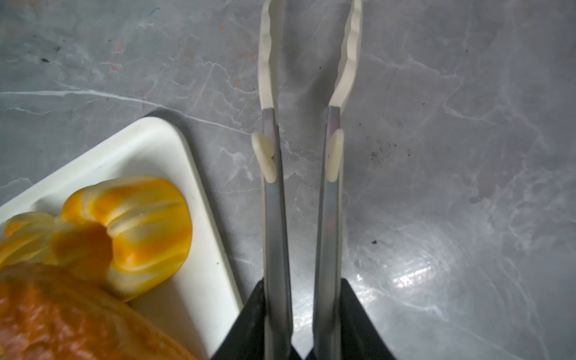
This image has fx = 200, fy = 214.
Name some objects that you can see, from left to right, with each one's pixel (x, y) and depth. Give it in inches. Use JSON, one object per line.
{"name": "yellow twisted bread", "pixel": [125, 237], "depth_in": 5.2}
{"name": "white plastic tray", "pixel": [198, 306], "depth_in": 6.8}

